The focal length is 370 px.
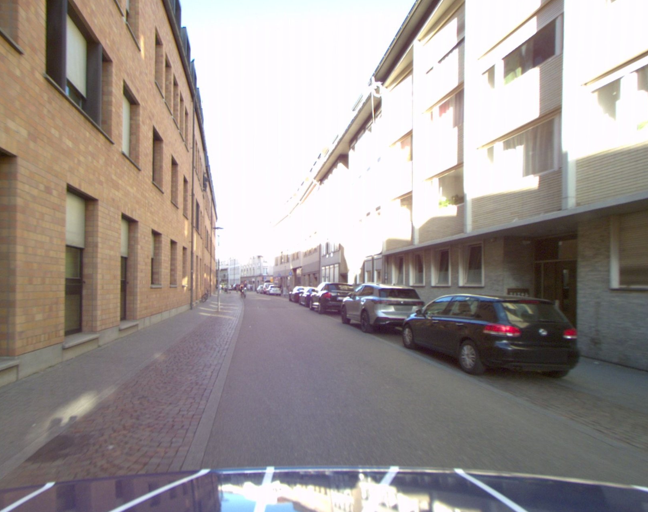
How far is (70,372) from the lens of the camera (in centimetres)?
620

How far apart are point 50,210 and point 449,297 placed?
41.9 ft

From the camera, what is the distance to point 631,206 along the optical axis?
741 centimetres

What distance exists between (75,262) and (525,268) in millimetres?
12274

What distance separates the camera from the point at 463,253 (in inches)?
546

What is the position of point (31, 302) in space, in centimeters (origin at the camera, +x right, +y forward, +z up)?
(-493, 545, -77)

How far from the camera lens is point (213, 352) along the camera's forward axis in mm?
8574

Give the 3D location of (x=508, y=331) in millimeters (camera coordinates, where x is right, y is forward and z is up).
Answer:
(2967, 6511, -1279)

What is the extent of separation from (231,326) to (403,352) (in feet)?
22.8

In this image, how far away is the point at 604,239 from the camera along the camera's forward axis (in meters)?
8.78

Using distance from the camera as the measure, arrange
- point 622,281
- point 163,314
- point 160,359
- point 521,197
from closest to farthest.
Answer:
point 160,359 < point 622,281 < point 521,197 < point 163,314

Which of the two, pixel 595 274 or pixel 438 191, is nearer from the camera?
pixel 595 274

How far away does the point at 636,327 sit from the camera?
799 cm

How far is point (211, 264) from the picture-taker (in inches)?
1677

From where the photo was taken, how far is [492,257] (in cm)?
1226

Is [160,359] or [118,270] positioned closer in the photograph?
[160,359]

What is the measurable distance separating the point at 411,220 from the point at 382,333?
7.46m

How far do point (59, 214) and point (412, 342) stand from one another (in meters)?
8.14

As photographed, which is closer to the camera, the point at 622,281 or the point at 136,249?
the point at 622,281

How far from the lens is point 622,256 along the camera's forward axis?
847 cm

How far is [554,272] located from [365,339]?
5392 mm

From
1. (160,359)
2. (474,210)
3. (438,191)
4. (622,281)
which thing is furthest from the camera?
(438,191)

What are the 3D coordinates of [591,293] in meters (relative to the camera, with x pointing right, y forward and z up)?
(5.74, 9.01, -0.89)
